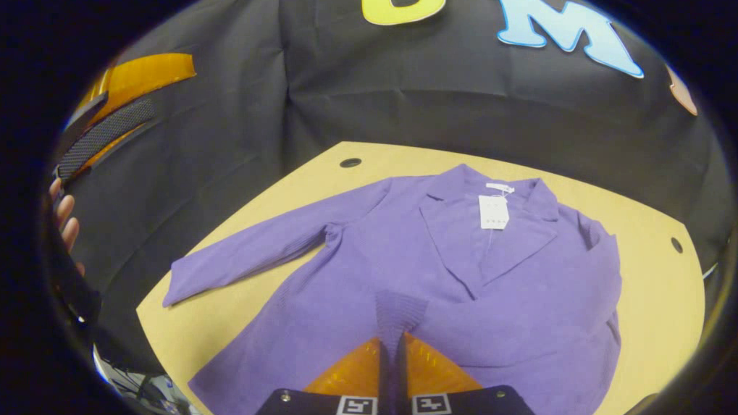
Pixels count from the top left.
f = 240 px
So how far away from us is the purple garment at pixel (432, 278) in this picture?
23.7 cm.
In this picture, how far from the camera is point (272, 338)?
19.3 cm.
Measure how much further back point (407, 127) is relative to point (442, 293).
39.4 cm.
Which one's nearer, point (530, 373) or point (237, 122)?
Point (530, 373).
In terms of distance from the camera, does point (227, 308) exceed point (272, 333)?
Yes.
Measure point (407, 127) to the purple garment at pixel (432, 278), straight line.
50.9 cm.
